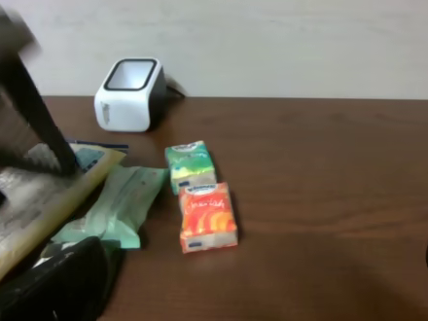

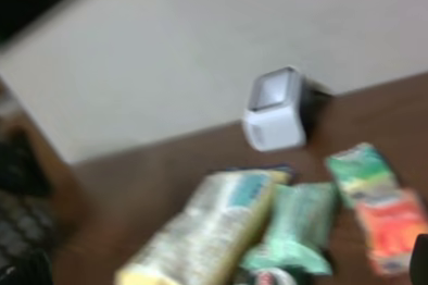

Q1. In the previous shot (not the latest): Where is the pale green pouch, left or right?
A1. left

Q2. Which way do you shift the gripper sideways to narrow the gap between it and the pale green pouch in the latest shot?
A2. right

